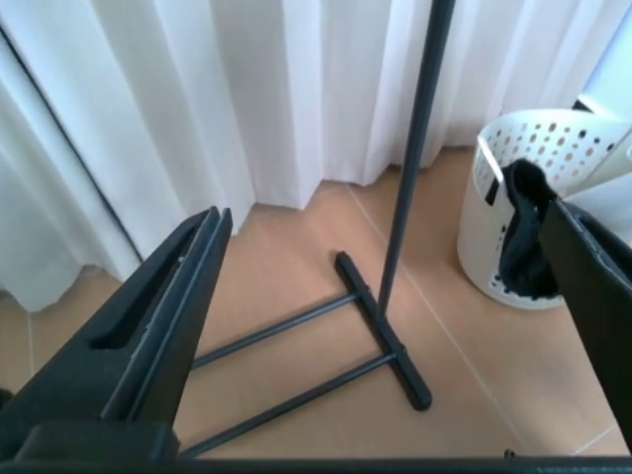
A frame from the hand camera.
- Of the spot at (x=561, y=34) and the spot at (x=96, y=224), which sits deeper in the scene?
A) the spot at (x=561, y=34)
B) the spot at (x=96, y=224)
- A) the spot at (x=561, y=34)
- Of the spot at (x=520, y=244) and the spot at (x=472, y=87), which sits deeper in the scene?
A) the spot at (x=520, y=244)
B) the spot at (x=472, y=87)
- B) the spot at (x=472, y=87)
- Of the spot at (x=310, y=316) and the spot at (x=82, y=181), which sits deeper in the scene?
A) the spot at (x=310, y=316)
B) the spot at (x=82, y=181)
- A) the spot at (x=310, y=316)
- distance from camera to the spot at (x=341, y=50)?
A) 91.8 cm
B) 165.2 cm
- A) 91.8 cm
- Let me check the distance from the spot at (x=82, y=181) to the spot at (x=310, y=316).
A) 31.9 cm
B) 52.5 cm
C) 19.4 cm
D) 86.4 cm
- B) 52.5 cm
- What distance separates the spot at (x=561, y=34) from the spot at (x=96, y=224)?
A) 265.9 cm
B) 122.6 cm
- B) 122.6 cm
